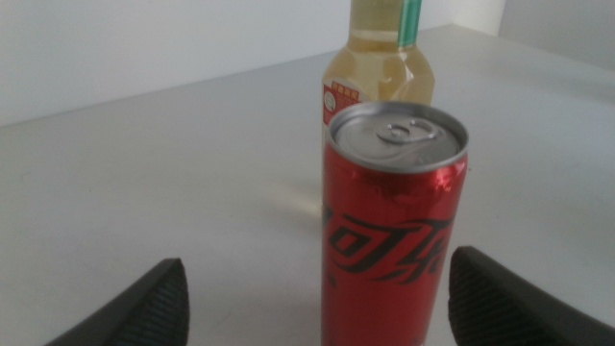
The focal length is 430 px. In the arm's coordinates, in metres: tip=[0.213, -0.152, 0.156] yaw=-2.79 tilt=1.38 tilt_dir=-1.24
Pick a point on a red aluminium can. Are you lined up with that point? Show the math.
Red aluminium can: at (393, 226)
Spot straight below the gripper: below the image
Gap right in the image ≈ 0.029 m
Gap up in the image ≈ 0.045 m
Image right, in the arm's axes = (cos(yaw), sin(yaw)) = (cos(-2.79), sin(-2.79)) = (-0.939, -0.344)
Image up, in the arm's axes = (-sin(yaw), cos(yaw)) = (0.344, -0.939)
Move = gap right · image right + gap up · image up = 0.029 · (-0.939, -0.344) + 0.045 · (0.344, -0.939) = (-0.012, -0.052) m
New position = tip + move = (0.213, -0.152) + (-0.012, -0.052) = (0.201, -0.204) m
Distance to move = √((-0.012)² + (-0.052)²) = 0.053 m
Lined up (within 0.02 m)? 0.053 ≥ 0.02, so no
